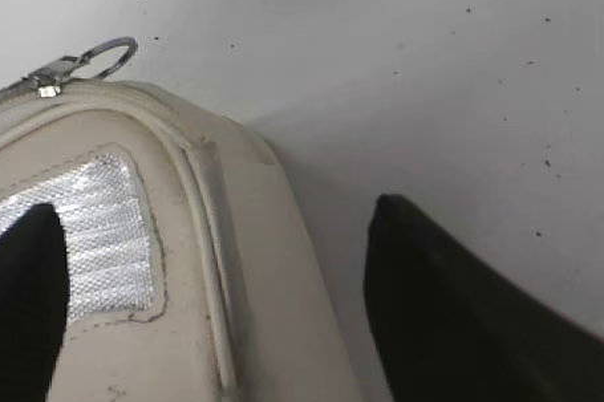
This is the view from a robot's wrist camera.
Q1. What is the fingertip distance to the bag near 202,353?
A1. The fingertips are 0.065m from the bag near 202,353.

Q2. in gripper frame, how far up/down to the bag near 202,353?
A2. The gripper should go 0.056m down.

